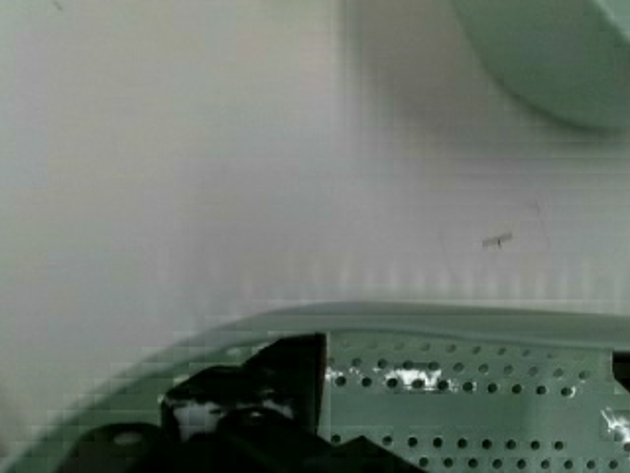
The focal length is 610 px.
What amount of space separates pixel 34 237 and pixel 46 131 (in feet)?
0.114

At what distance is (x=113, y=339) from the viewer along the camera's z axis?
0.203 m

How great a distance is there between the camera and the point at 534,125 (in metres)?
0.207

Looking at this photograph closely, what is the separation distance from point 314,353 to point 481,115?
0.113 metres

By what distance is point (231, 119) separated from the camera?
0.203m

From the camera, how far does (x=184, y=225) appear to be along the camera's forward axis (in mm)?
203

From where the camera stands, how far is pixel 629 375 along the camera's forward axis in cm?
15.2

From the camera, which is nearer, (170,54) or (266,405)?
(266,405)

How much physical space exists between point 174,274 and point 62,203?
0.139 feet

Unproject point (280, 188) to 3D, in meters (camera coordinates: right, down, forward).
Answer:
(-0.011, -0.016, 0.204)

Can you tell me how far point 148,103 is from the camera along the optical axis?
7.97 inches

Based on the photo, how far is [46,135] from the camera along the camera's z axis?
7.97 inches

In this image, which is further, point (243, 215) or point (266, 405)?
point (243, 215)

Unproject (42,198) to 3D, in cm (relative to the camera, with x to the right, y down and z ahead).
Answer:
(-8.8, -1.2, 20.2)

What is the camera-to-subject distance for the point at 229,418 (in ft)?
0.351

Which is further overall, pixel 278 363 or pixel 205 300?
pixel 205 300

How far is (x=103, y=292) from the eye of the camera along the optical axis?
0.664 feet

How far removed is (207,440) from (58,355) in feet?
0.382

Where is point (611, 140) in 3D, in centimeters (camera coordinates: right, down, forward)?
(10.3, -3.3, 20.7)

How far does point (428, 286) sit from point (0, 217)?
5.58 inches

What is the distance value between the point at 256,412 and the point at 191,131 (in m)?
0.121
